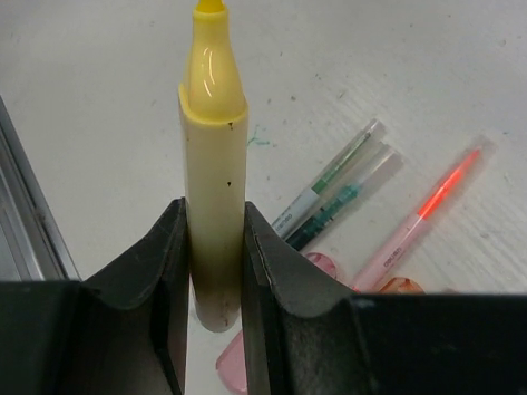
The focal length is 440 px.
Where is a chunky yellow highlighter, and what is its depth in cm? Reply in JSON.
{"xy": [213, 103], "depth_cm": 8.7}
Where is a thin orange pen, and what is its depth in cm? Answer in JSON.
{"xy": [391, 251], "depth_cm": 22.1}
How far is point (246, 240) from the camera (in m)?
0.10
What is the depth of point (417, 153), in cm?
23.5
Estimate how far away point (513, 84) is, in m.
0.23
